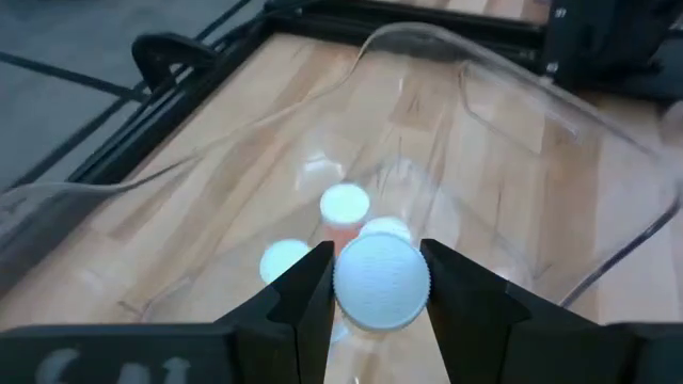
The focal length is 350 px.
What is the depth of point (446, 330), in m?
0.084
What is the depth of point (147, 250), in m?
0.250
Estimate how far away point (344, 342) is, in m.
0.203
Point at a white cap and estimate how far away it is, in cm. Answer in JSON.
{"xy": [380, 281], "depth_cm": 9.3}
